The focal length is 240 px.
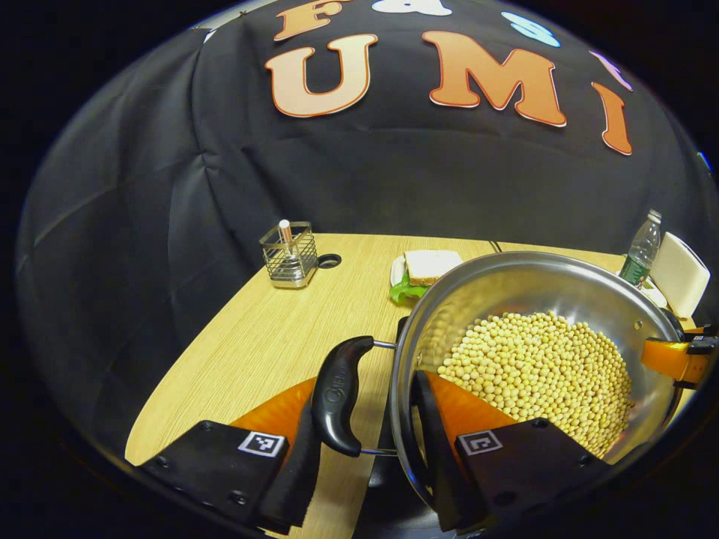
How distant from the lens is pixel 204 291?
630mm

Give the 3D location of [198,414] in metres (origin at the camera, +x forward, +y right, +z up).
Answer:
(0.207, -0.219, -0.220)

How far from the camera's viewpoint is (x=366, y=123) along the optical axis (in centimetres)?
47.1

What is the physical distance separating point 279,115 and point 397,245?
0.519 metres

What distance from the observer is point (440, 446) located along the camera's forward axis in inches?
2.35

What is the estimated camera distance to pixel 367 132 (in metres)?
0.487

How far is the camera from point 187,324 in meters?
0.579

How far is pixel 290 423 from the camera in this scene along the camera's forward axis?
0.080 meters

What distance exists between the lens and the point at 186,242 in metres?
0.557

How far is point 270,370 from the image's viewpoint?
282mm

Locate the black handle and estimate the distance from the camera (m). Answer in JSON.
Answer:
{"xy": [337, 393], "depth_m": 0.100}

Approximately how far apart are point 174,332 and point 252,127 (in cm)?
72.3

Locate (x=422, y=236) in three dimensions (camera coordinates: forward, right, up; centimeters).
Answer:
(61.8, 16.9, 9.9)

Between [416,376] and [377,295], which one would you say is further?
[377,295]

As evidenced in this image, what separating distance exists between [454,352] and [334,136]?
58.3cm

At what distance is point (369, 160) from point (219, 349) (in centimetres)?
55.8

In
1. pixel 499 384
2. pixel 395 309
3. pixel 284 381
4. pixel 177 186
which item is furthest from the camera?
pixel 177 186

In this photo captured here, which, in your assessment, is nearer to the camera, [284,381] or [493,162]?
[284,381]
